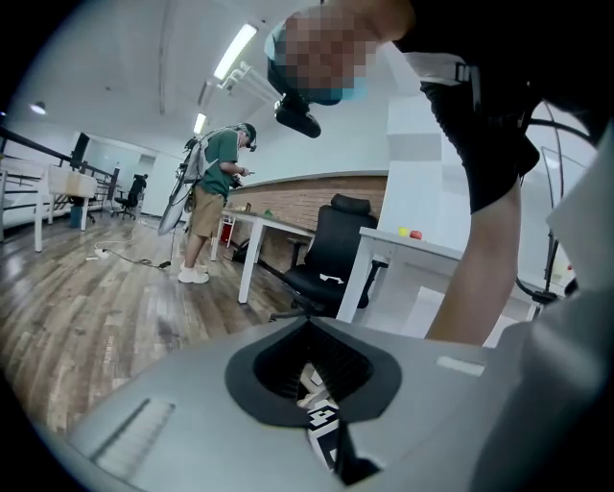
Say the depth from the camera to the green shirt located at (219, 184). I'd estimate 108.9 cm.
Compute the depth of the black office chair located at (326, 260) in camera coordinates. Estimated at 119.5 cm.
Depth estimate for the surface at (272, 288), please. Maybe 161.2 cm.
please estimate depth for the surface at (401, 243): Maybe 41.6 cm.
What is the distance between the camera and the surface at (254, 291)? 142.0 cm from the camera.
